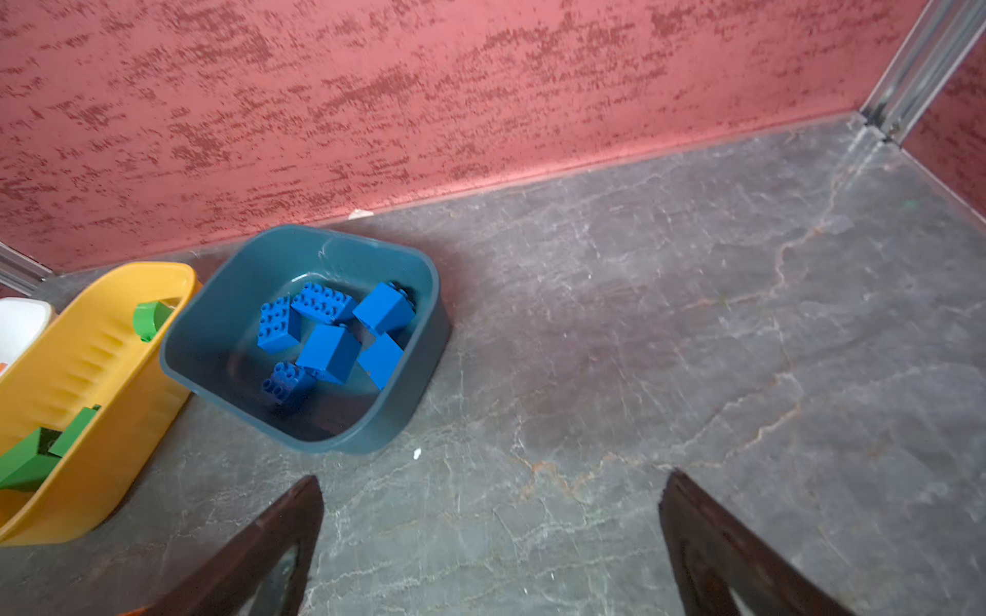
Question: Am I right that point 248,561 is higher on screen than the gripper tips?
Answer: no

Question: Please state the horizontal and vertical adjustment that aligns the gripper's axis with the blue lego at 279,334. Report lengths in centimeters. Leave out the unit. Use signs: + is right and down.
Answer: -20.1, 9.5

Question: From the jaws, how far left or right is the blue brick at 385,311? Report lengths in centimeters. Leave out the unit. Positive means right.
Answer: -8.8

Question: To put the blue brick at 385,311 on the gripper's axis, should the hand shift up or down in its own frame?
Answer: down

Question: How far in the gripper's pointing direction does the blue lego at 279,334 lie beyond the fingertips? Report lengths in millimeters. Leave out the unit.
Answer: 230

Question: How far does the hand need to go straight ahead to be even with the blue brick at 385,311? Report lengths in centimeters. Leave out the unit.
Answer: 21.2

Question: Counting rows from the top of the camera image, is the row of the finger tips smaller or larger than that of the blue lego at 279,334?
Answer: larger

